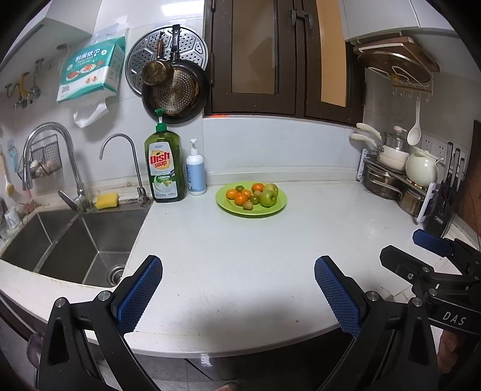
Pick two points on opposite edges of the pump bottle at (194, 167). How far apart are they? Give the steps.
True span ≈ 6.0 cm
Edges: (186, 168), (204, 166)
Apparent span = √((204 - 186)² + (168 - 166)²) = 18 px
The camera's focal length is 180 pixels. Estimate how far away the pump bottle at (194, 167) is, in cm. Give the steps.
Distance from the camera = focal length · true span / apparent span = 180 · 6.0 / 18 = 60.0 cm
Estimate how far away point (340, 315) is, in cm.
7.0
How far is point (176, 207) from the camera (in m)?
0.550
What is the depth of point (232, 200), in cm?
57.8
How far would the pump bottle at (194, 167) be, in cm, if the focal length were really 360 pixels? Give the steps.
Distance from the camera = focal length · true span / apparent span = 360 · 6.0 / 18 = 120.0 cm
